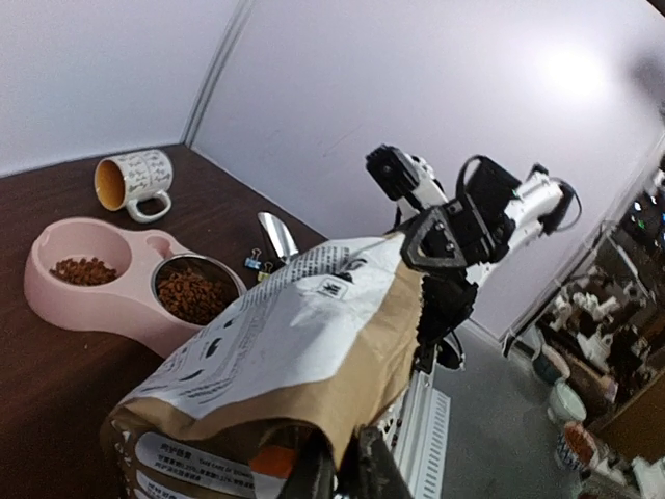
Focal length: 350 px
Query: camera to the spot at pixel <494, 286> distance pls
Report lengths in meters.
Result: 0.787
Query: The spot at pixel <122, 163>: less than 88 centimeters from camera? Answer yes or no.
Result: Yes.
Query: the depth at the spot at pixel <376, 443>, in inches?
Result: 3.1
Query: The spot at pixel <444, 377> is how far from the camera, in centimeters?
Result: 58.9
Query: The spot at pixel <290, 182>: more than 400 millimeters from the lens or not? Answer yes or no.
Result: Yes.
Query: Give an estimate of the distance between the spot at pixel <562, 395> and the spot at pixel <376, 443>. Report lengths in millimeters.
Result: 776
